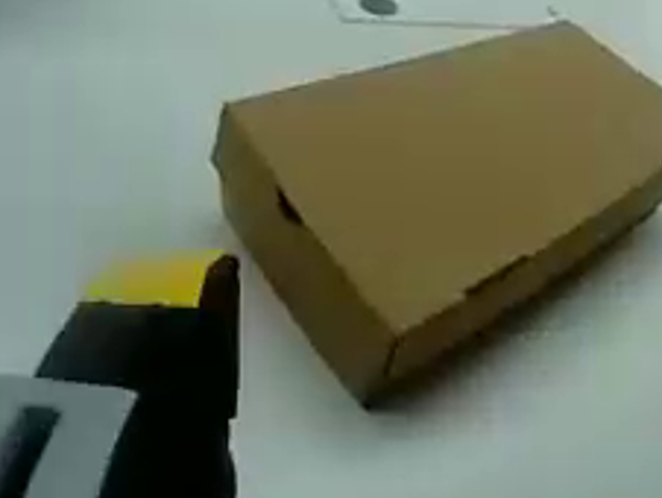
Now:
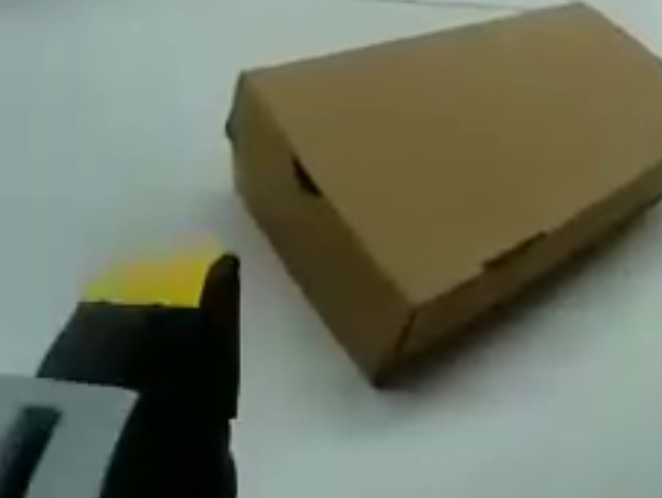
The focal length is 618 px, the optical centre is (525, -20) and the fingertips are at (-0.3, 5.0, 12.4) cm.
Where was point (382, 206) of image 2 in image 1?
[364, 234]
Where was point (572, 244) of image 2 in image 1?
[553, 269]
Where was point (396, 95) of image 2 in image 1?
[379, 122]
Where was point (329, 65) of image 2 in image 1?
[313, 93]
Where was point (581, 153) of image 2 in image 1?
[567, 170]
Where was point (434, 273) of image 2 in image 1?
[417, 301]
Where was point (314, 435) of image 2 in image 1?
[307, 453]
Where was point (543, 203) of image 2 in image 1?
[528, 224]
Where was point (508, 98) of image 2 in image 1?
[491, 121]
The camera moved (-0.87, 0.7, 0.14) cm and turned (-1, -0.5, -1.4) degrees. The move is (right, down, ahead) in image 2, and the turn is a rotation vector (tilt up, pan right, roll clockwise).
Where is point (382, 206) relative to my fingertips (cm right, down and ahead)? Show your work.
Match in image 1: (364, 234)
Lens distortion: too large to triangulate
Depth ≈ 25.3 cm
Right of the camera ≈ -6.3 cm
Down from the camera ≈ 9.9 cm
From the fingertips = (right, down, depth) - fingertips = (-6.3, 9.9, 25.3) - (-0.3, 5.0, 12.4) = (-6.0, 4.9, 12.9) cm
Is that point where the fingertips would close? no
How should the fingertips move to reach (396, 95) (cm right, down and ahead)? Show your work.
Match in image 1: (379, 122)
Lens distortion: too large to triangulate
Depth ≈ 32.3 cm
Right of the camera ≈ -6.9 cm
Down from the camera ≈ 6.1 cm
From the fingertips = (right, down, depth) - fingertips = (-6.9, 6.1, 32.3) - (-0.3, 5.0, 12.4) = (-6.6, 1.1, 19.9) cm
Is that point where the fingertips would close? no
